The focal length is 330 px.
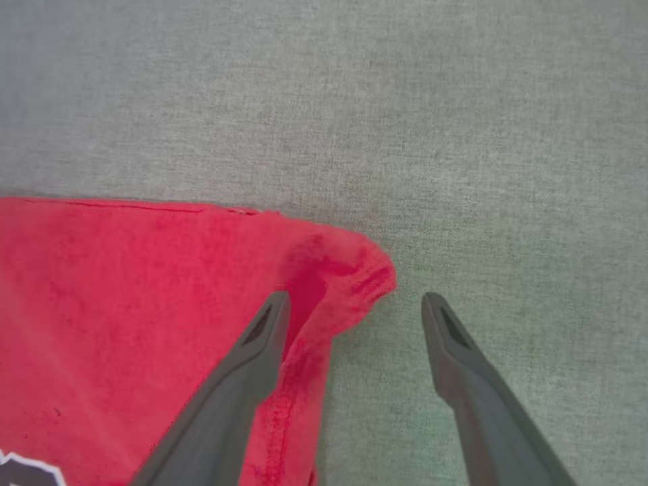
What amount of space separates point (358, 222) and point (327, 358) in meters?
0.06

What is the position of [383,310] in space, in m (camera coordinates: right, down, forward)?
(0.025, 0.029, 0.138)

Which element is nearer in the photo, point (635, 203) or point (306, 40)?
point (635, 203)

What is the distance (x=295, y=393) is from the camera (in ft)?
0.45

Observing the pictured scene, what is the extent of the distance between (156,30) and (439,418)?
0.764 ft

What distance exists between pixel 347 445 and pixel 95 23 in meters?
0.25

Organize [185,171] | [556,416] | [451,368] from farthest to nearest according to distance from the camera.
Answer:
1. [185,171]
2. [556,416]
3. [451,368]

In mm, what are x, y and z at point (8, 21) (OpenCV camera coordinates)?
(-191, -134, 201)

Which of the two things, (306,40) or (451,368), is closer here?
(451,368)

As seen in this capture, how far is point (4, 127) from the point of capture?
0.602 feet

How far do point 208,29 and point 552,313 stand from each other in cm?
21.1

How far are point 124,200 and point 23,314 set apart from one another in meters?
0.07

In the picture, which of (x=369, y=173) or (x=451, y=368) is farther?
(x=369, y=173)

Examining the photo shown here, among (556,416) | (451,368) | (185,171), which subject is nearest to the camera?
(451,368)

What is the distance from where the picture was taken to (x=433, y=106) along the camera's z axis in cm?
14.7

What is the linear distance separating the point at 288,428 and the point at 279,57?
6.67 inches

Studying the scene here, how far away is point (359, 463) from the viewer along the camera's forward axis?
136 millimetres

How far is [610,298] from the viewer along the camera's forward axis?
12.7 cm

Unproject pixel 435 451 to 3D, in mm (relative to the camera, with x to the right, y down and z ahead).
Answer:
(46, 86, 132)

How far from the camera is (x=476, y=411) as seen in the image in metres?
0.07

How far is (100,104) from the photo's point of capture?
174 mm

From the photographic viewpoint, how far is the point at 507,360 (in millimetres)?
130

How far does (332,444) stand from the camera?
0.454ft
